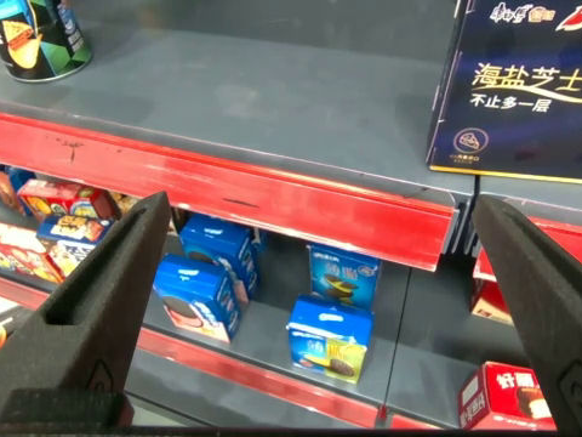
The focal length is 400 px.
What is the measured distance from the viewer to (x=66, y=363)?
0.067 meters

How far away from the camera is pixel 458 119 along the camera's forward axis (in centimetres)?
20.1

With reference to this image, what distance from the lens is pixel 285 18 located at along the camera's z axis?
362 mm

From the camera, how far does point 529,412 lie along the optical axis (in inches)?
15.79

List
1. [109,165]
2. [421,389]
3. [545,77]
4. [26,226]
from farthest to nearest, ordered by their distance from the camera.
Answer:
[26,226] → [421,389] → [109,165] → [545,77]

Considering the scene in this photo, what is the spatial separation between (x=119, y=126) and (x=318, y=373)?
415 millimetres

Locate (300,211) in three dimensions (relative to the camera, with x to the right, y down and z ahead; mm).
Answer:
(6, -4, 246)

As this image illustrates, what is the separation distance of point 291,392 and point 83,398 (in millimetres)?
557

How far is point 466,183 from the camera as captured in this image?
22.2cm

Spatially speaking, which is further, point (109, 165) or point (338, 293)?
point (338, 293)

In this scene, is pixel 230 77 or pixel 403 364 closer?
pixel 230 77

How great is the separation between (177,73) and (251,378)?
0.433 m

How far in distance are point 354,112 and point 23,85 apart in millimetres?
271

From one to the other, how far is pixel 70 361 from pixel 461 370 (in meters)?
0.577

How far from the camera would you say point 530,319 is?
9.2 centimetres

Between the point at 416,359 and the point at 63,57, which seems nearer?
the point at 63,57

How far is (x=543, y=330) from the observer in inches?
3.42

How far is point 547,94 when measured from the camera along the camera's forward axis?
17.6 centimetres

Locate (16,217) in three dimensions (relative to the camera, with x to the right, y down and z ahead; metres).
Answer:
(-0.461, -0.001, 0.673)

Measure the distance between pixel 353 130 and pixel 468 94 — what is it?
8.3cm

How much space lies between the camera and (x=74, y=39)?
321mm

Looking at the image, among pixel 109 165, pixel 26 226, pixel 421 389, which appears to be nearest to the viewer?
pixel 109 165

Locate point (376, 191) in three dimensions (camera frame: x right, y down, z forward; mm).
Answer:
(50, -16, 230)
